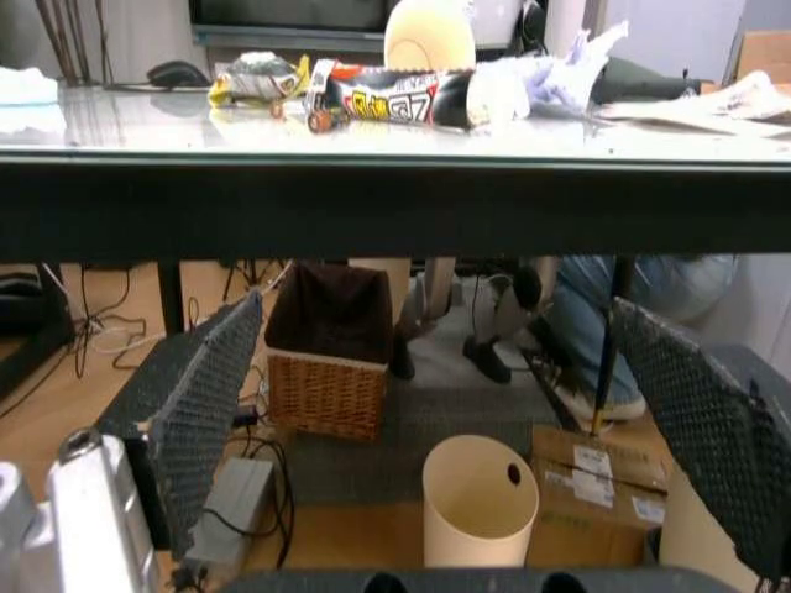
Okay, and how long is the wicker basket at x=319, y=394?
Answer:
29.6 cm
what depth is the wicker basket at x=319, y=394 at
Answer:
105.1 cm
